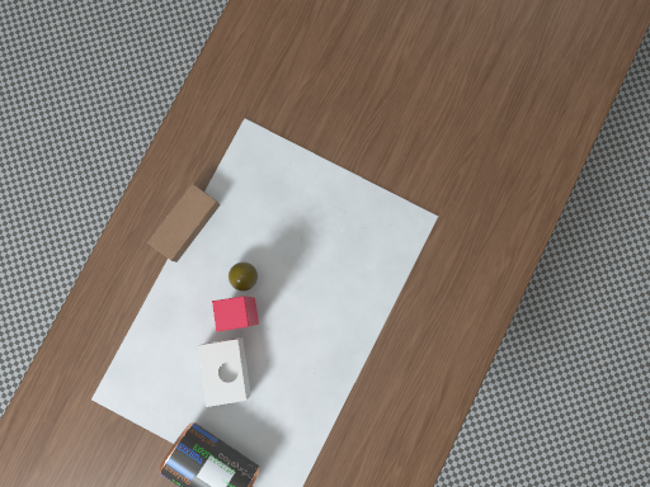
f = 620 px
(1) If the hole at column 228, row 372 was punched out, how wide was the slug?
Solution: 2.6 centimetres
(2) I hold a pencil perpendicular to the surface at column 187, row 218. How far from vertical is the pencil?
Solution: 0°
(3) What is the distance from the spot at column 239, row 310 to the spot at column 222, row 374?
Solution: 12.6 centimetres
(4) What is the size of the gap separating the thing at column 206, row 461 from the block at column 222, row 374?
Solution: 2.8 centimetres
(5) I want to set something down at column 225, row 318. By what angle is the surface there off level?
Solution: 0°
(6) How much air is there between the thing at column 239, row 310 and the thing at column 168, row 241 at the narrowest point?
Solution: 8.9 centimetres
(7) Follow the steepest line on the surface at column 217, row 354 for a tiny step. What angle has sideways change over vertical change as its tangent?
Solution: 90°
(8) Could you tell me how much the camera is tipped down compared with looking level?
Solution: 84°
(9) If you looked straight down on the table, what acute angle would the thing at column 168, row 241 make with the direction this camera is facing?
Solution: 34°
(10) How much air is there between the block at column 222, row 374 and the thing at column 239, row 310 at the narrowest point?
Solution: 1.4 centimetres
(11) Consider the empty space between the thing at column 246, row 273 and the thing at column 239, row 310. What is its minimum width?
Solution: 1.0 centimetres
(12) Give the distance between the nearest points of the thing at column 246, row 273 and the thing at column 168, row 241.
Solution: 6.8 centimetres
